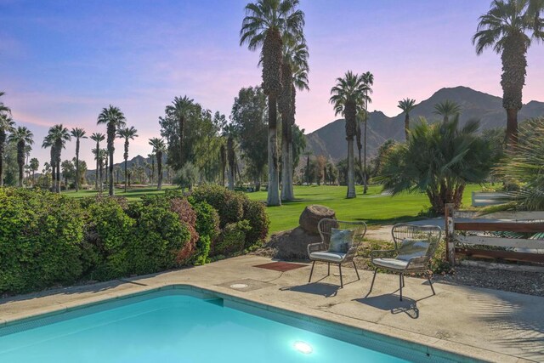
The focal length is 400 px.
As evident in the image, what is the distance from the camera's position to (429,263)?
8039 millimetres

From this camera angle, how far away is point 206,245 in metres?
9.38

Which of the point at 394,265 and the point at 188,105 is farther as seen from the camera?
the point at 188,105

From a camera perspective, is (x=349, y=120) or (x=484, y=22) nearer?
(x=484, y=22)

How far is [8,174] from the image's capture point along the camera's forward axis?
72562 mm

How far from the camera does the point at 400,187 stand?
19781 mm

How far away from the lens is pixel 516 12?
81.9 ft

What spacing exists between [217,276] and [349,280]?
2633 millimetres

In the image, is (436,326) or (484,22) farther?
(484,22)

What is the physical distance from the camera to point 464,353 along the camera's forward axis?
13.4 ft

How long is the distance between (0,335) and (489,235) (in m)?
10.0

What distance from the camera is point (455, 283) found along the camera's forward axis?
7059mm

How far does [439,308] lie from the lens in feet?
18.7

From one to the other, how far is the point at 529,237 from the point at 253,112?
5324 centimetres

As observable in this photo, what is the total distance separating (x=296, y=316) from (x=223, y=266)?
3.80 meters

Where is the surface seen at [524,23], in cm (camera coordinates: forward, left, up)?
(2494, -1591, 998)

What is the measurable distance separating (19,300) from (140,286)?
6.09ft

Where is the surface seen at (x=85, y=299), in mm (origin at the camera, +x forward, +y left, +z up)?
(6258, 2955, -1871)

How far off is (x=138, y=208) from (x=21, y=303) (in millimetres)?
2875

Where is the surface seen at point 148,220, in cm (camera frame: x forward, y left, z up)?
(816, 256, -81)

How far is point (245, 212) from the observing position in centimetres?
1123

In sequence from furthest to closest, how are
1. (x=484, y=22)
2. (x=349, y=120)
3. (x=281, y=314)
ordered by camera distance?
(x=349, y=120) > (x=484, y=22) > (x=281, y=314)

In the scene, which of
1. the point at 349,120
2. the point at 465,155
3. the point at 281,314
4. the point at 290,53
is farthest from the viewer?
the point at 349,120
